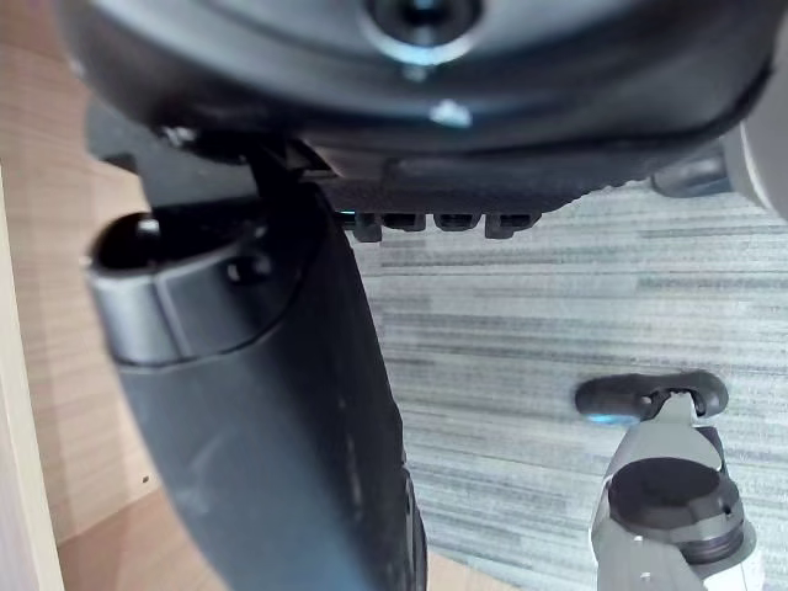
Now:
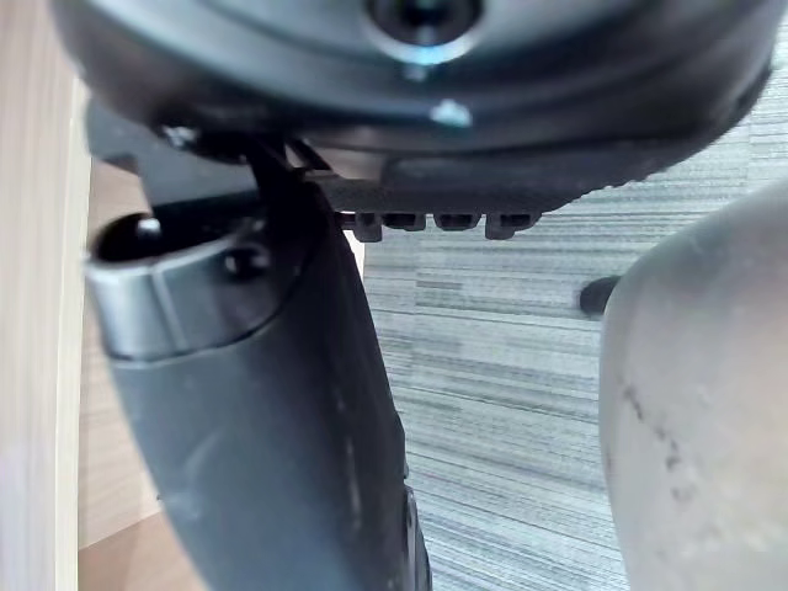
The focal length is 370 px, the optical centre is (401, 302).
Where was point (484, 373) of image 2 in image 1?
[454, 325]
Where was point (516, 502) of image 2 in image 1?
[494, 442]
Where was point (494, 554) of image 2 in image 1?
[478, 491]
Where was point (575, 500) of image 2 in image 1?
[548, 433]
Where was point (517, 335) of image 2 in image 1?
[483, 285]
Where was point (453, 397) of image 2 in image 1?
[426, 351]
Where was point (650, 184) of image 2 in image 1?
hidden
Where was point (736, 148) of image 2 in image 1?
hidden
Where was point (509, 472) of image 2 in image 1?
[485, 415]
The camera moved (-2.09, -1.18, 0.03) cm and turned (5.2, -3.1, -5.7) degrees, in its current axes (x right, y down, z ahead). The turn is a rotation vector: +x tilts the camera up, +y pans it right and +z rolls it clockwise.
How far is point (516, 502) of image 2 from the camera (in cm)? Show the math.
In image 1: (494, 442)
Lens distortion: small
Without the rotation = (494, 442) rotated by (-5.2, 3.1, 5.7) degrees = (503, 494)
Shift in x = 503 - 516 = -13 px
Pixels from centre = 503 - 401 = 102 px
Depth = (focal length * move right - pixels from centre * move ahead) / shift = (370 * (-2.09) - 102 * 0.03) / (-13) = (-773.3 - 3.06) / (-13) = -776.36 / (-13) = 59.7 cm
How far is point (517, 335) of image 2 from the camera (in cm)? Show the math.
In image 1: (483, 285)
Lens distortion: small
Without the rotation = (483, 285) rotated by (-5.2, 3.1, 5.7) degrees = (504, 328)
Shift in x = 504 - 517 = -13 px
Pixels from centre = 504 - 401 = 103 px
Depth = (focal length * move right - pixels from centre * move ahead) / shift = (370 * (-2.09) - 103 * 0.03) / (-13) = (-773.3 - 3.09) / (-13) = -776.39 / (-13) = 59.7 cm
